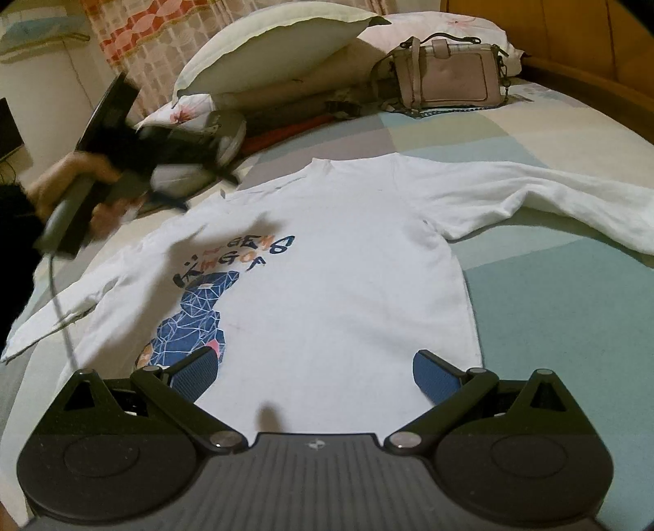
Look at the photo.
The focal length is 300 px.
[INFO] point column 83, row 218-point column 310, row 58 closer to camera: Point column 83, row 218.
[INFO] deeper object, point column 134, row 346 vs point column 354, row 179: Point column 354, row 179.
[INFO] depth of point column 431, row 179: 0.275 m.
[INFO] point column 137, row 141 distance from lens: 0.216 m.
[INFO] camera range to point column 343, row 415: 0.147 m.
